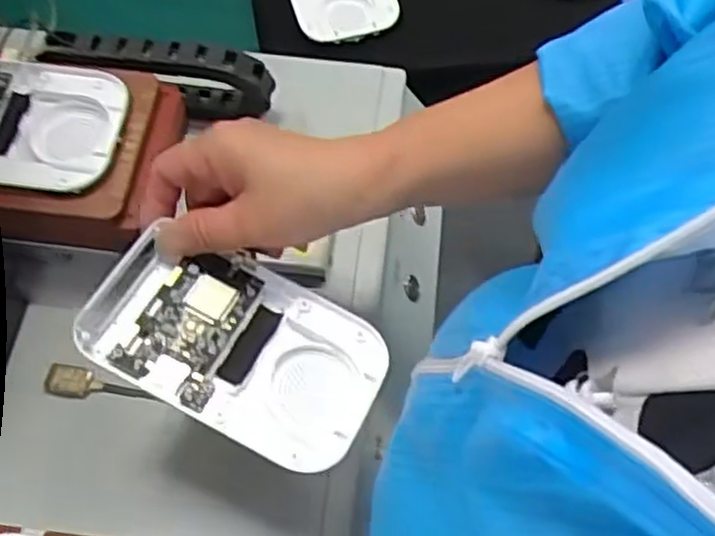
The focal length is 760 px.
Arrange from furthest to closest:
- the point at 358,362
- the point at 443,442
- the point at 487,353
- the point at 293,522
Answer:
the point at 293,522, the point at 358,362, the point at 443,442, the point at 487,353

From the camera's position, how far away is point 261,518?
48.5 centimetres

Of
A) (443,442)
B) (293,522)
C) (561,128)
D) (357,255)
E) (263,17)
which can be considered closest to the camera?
(443,442)

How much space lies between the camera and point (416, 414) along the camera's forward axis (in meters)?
0.330

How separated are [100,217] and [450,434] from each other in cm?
32.4

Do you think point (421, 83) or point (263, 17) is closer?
point (421, 83)

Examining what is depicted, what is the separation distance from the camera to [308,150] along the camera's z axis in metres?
0.424

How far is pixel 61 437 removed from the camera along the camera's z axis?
1.723 feet

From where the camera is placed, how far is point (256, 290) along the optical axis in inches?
18.12

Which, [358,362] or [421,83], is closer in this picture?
[358,362]

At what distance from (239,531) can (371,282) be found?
0.205m

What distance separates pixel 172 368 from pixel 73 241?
17.5cm

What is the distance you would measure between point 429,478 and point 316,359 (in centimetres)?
15.5

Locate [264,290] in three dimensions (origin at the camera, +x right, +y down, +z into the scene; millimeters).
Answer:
(-56, 14, 461)

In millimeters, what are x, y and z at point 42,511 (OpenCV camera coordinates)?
(-206, 160, 500)

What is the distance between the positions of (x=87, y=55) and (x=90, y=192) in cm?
17.5

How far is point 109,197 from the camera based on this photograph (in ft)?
1.691

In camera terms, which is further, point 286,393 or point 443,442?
point 286,393

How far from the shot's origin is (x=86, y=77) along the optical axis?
0.574m

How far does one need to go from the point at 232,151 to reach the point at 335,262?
0.562 ft

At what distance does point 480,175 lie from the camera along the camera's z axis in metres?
0.423

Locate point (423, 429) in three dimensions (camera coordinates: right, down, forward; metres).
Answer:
(0.027, 0.067, 0.318)

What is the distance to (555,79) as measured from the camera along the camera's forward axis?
0.405 meters
